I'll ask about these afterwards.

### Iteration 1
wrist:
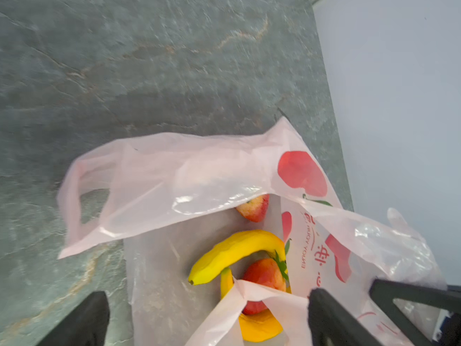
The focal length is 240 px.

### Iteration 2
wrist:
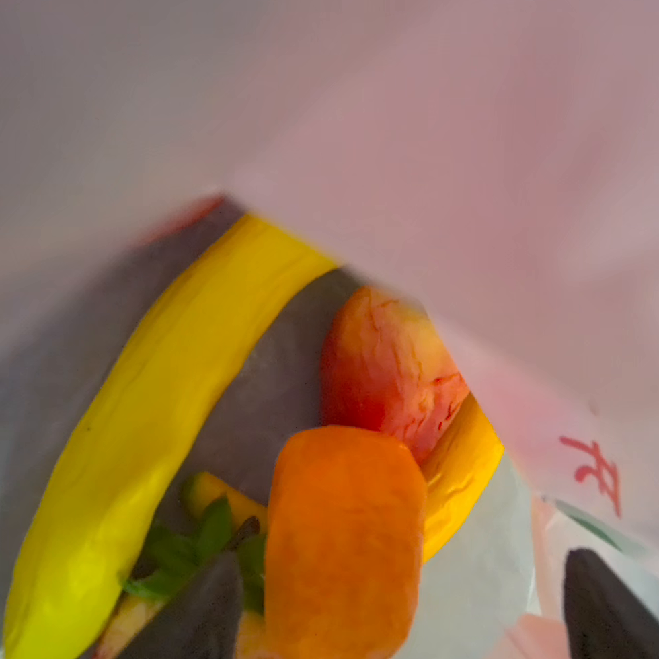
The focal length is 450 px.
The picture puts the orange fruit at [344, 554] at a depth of 110 millimetres.
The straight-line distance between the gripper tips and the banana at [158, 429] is 68 millimetres.
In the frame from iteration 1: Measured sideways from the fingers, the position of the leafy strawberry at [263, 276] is 84 millimetres to the right.
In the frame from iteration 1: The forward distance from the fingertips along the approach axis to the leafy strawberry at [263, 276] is 163 millimetres.
